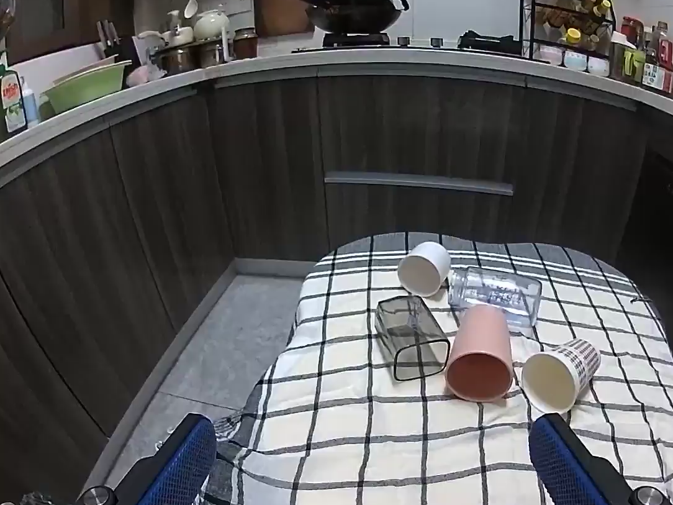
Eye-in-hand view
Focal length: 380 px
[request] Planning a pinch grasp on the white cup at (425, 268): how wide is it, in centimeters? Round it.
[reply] 8cm wide.
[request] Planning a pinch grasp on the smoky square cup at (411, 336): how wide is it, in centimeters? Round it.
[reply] 9cm wide.
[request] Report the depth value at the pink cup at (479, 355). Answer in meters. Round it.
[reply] Looks like 0.40m.
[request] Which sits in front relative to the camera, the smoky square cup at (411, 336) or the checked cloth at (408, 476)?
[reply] That would be the checked cloth.
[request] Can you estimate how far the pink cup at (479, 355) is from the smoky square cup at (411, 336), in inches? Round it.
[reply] They're about 5in apart.
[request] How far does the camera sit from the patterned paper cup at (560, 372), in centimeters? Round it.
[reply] Roughly 37cm.
